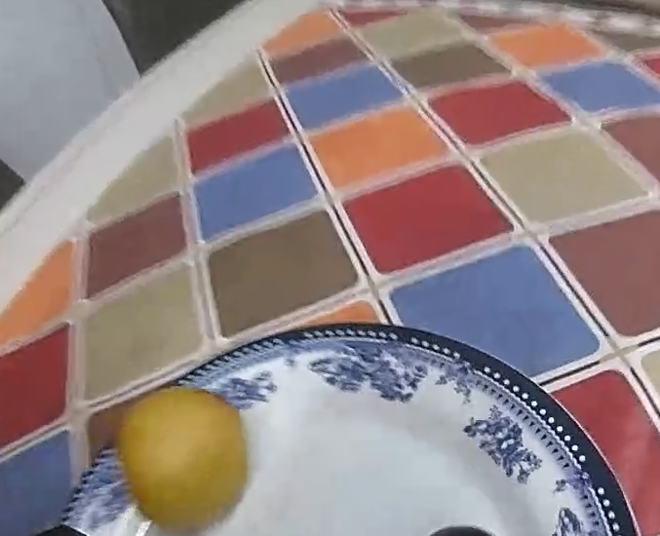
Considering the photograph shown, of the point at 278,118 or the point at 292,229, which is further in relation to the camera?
the point at 278,118

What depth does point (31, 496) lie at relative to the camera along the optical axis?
0.243 m

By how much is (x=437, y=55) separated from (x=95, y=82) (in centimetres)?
80.7

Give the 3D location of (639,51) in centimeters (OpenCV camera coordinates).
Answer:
(21.0, -17.4, 38.2)

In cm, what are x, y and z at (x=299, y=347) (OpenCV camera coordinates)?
(-1.2, 3.1, 23.8)

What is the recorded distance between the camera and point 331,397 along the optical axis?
0.223 meters

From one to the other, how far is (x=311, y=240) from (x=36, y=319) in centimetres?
17.1

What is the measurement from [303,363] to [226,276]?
87 mm

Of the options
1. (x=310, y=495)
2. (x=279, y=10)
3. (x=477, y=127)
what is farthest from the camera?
(x=279, y=10)

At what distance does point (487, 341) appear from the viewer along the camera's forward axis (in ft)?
0.761

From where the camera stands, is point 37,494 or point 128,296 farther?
point 128,296

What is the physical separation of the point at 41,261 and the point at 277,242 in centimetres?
17.7

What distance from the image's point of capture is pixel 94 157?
45.2 centimetres

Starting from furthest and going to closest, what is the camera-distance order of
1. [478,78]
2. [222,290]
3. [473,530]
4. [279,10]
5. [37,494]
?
[279,10], [478,78], [222,290], [37,494], [473,530]

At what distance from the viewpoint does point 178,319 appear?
0.289 metres

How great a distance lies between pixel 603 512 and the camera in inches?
6.24

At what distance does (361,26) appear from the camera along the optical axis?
49.0cm

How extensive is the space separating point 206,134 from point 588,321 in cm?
29.4

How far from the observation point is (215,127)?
0.419 metres

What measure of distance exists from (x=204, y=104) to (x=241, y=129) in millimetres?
68

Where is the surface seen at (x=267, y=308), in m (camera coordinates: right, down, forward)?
(-0.029, 0.018, 0.277)

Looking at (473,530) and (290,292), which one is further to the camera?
(290,292)

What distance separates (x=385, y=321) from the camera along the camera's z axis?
0.828ft
